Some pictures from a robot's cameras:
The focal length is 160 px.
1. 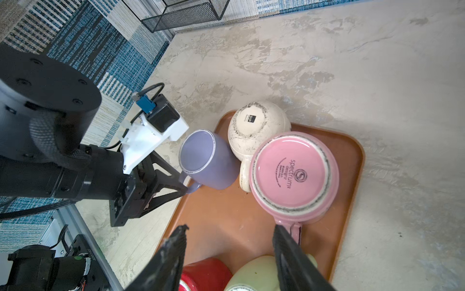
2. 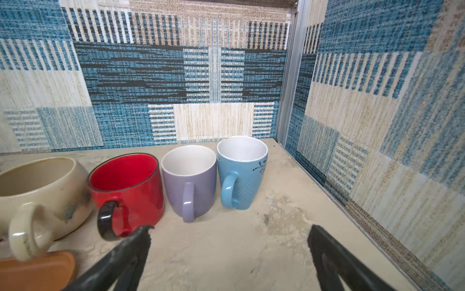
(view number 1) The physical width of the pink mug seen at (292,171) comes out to 8.3 centimetres.
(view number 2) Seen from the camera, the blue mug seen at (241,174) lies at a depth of 23.2 centimetres.
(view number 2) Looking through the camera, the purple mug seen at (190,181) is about 22.4 centimetres away.
